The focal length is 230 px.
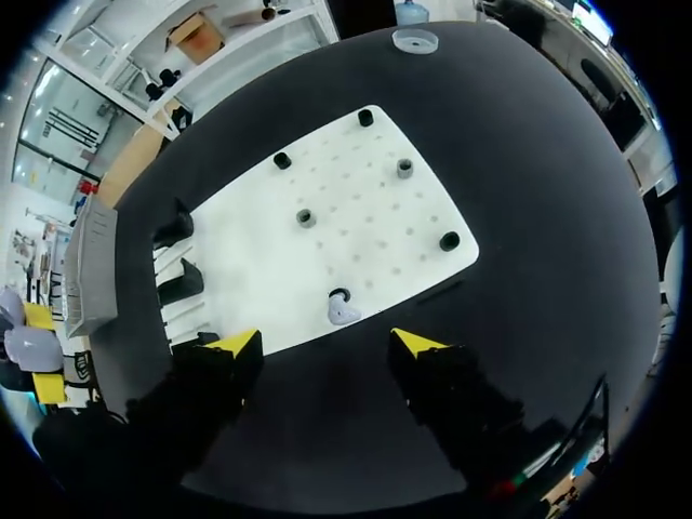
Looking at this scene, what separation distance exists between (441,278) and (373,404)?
3.97 inches

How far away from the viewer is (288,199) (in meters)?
0.177

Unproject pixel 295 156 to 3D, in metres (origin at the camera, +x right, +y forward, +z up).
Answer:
(-0.032, 0.184, 0.083)

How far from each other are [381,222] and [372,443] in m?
0.170

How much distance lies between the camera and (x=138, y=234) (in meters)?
0.252

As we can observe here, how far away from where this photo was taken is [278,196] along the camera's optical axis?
0.180 meters

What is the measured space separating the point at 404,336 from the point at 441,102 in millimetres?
208

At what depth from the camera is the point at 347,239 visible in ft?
0.518

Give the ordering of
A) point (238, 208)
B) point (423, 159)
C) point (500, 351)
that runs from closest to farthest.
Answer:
1. point (500, 351)
2. point (423, 159)
3. point (238, 208)

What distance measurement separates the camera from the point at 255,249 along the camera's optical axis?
0.577ft

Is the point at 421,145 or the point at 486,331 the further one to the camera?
the point at 421,145

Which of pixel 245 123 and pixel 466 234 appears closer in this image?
pixel 466 234

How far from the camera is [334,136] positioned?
0.179 m

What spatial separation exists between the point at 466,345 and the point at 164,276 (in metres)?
0.290

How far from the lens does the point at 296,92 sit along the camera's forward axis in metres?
0.214

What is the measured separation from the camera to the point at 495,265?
5.18 inches

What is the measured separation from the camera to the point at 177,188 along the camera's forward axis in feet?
0.777

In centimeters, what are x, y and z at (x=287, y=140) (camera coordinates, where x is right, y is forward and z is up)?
(-4.4, 19.9, 10.8)

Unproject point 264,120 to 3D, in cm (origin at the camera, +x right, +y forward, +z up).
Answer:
(-7.6, 21.6, 14.6)

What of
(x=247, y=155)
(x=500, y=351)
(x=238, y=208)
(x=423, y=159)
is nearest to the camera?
(x=500, y=351)

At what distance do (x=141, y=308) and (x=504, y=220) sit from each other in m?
0.410

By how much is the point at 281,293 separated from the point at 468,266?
134 millimetres

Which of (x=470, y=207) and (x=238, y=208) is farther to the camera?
(x=238, y=208)
